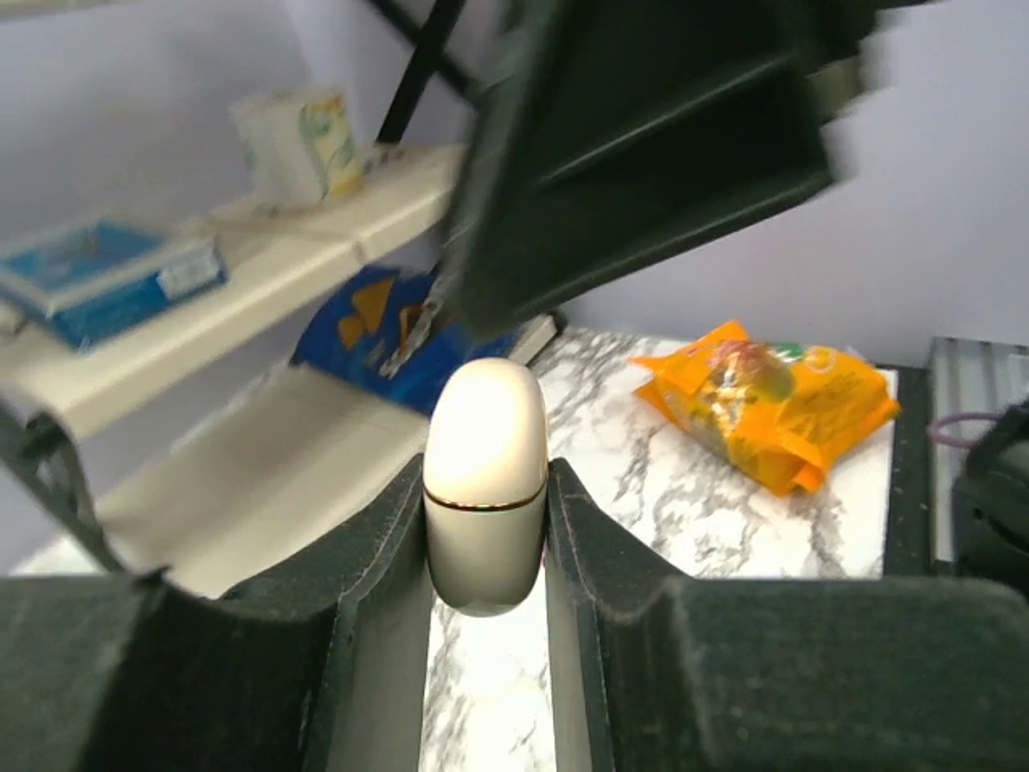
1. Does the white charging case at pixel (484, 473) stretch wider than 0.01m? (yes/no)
Yes
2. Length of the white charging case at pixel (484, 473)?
0.052m
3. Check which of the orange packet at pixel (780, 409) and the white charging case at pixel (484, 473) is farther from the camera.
The orange packet
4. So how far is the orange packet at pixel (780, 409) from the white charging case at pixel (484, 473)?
0.455m
